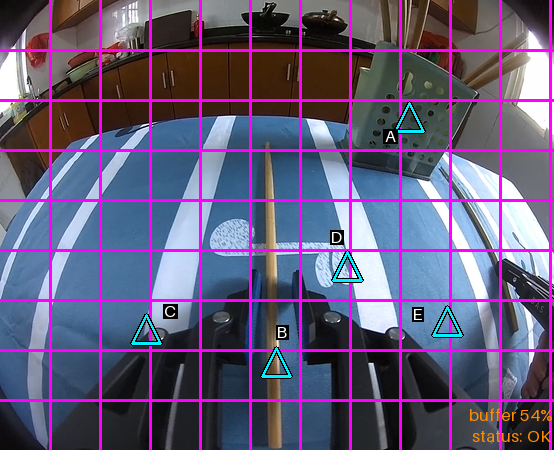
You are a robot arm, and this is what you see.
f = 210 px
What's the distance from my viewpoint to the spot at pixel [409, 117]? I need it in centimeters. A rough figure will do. 17 cm
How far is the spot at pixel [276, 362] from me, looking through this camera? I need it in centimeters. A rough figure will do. 10 cm
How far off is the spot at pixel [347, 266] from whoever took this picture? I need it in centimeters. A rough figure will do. 14 cm
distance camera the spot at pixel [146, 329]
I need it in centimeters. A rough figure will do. 10 cm
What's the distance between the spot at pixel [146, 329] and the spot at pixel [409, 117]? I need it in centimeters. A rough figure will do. 28 cm
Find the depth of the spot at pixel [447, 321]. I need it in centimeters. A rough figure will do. 11 cm
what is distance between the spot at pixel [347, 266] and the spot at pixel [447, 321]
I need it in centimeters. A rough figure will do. 10 cm
